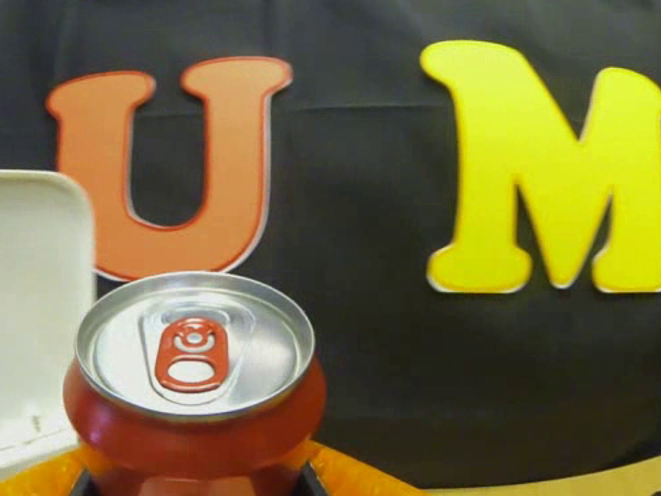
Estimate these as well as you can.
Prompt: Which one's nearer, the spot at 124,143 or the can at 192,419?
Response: The closer one is the can at 192,419.

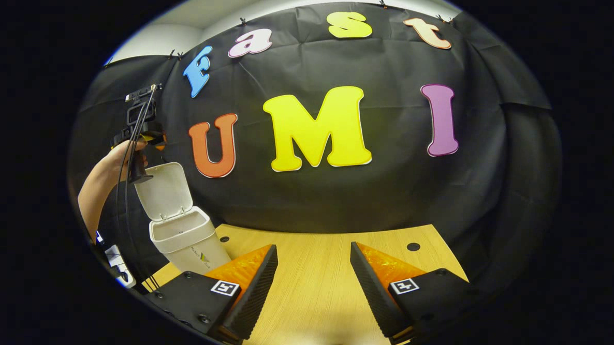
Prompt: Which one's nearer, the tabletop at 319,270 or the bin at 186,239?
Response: The closer one is the bin.

